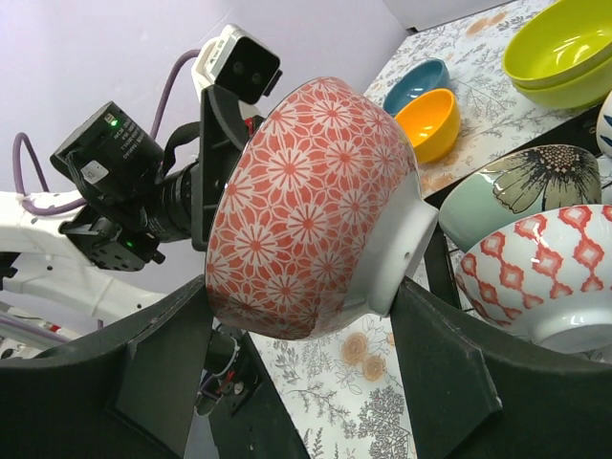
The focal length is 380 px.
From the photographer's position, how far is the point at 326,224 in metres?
0.116

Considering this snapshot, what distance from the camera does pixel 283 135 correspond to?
0.116m

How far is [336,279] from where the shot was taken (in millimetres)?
123

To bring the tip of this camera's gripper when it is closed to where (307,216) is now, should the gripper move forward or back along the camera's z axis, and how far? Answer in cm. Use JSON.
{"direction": "back", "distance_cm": 3.5}

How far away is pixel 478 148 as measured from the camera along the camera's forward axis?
0.474 m

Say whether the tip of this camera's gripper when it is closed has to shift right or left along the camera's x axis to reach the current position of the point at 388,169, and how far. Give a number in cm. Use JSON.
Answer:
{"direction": "right", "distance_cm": 2.9}

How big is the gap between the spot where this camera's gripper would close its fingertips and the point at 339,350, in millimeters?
329

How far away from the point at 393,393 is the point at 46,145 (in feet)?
2.382

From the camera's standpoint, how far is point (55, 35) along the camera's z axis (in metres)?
0.653

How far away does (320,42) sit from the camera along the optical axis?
83.5 cm

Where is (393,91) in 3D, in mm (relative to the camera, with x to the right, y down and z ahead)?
(152, -248, 652)

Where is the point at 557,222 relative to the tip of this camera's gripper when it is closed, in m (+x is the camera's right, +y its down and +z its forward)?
(0.145, -0.026, 0.063)

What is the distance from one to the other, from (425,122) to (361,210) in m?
0.474

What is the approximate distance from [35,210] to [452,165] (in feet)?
1.559

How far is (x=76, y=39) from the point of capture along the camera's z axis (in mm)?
666

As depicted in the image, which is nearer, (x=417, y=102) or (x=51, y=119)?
(x=417, y=102)

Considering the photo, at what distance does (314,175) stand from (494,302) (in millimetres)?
178

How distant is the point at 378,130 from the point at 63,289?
494mm

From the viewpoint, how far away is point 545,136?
1.016 ft

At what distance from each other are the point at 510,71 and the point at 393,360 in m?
0.328

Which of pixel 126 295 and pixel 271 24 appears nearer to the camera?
pixel 126 295

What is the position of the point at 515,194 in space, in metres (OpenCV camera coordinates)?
(0.142, -0.027, 0.253)

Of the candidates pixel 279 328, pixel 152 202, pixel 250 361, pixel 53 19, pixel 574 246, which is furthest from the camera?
pixel 53 19

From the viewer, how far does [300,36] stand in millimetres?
814

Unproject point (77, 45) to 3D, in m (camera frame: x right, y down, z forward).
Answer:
(-0.411, -0.339, 0.668)

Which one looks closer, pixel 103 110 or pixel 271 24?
pixel 103 110

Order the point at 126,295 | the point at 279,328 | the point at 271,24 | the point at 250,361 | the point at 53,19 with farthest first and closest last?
the point at 271,24 → the point at 53,19 → the point at 250,361 → the point at 126,295 → the point at 279,328
